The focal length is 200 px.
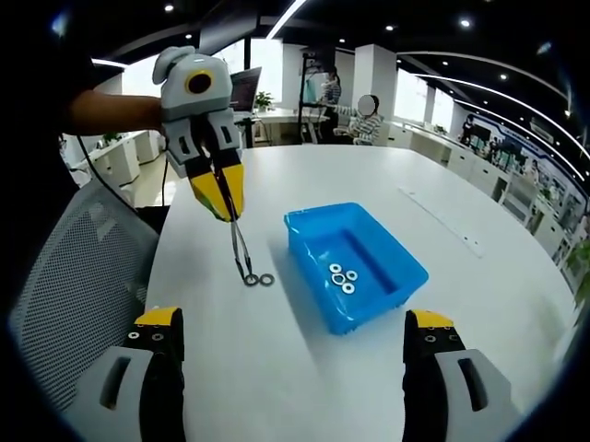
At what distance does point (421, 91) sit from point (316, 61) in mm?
4523

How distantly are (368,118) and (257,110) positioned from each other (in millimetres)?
1812

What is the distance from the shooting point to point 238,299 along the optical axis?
0.692ft

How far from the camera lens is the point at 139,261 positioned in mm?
231

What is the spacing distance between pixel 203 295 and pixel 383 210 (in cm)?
37.0

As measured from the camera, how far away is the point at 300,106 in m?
1.670

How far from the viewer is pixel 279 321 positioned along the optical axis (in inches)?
7.56

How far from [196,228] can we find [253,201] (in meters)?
0.130

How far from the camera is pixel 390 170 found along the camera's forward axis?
0.603m

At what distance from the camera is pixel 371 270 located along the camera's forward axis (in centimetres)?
25.1

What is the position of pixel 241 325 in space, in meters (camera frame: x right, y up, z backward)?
(-0.060, -0.108, -0.184)

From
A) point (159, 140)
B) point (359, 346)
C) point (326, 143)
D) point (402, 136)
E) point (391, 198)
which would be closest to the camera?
point (359, 346)

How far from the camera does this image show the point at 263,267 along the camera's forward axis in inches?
9.99

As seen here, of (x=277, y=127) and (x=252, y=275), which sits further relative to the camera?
(x=277, y=127)

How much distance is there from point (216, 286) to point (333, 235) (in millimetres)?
191

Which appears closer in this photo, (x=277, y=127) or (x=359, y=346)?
(x=359, y=346)

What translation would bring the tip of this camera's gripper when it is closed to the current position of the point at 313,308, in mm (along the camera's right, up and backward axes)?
(16, -33, -83)

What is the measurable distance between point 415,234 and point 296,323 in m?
0.279

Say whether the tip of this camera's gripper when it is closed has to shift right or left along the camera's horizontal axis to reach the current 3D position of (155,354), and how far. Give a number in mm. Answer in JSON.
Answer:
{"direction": "left", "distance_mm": 63}

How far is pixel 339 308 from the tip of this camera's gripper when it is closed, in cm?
4.5

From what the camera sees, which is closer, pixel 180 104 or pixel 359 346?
pixel 180 104

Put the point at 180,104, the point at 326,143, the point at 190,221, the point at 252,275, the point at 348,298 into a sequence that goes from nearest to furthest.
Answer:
the point at 180,104, the point at 348,298, the point at 252,275, the point at 190,221, the point at 326,143

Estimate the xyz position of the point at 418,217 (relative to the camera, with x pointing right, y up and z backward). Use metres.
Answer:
(0.270, 0.017, -0.373)

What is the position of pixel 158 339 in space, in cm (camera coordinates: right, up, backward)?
(-6.5, -5.4, -6.2)

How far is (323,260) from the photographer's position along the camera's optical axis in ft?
0.875

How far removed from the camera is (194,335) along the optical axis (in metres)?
0.165

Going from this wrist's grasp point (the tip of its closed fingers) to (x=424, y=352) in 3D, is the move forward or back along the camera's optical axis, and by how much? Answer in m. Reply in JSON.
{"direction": "back", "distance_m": 0.068}
